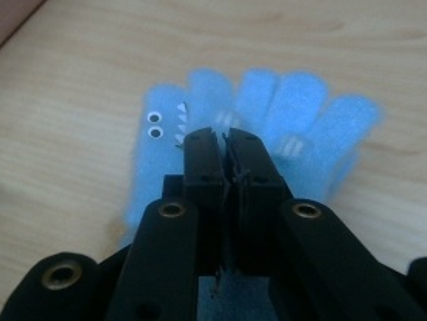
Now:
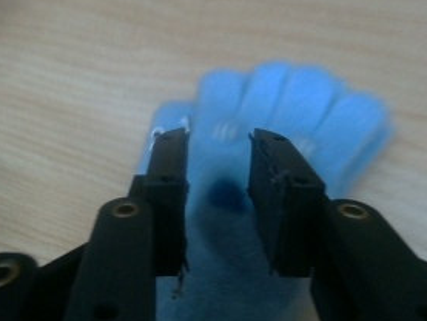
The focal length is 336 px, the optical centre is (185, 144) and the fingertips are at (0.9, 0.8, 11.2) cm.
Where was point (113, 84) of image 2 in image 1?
[122, 123]
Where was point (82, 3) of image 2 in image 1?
[91, 54]
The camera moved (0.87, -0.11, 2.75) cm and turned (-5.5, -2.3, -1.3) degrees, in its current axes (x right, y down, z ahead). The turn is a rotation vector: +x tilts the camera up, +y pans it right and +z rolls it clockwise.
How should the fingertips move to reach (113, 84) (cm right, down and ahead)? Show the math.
Match in image 1: (122, 123)
Lens distortion: small
Without the rotation = (122, 123) rotated by (5.5, 2.3, 1.3) degrees = (136, 89)
Shift in x = 136 - 113 = 23 px
Pixels from centre = 136 - 185 = -49 px
Depth = (focal length * move right - pixels from centre * move ahead) / shift = (336 * 0.87 - (-49) * 2.75) / 23 = (292.32 - (-134.75)) / 23 = 427.07 / 23 = 18.6 cm
Right of the camera = (x - centre x) * depth / focal length = (113 - 185) * 18.6 / 336 = -4.0 cm
Down from the camera = (y - centre y) * depth / focal length = (84 - 144) * 18.6 / 336 = -3.3 cm
From the fingertips = (right, down, depth) - fingertips = (-4.0, -3.3, 18.6) - (0.9, 0.8, 11.2) = (-4.9, -4.1, 7.4) cm
Would the fingertips close on that exact spot? no
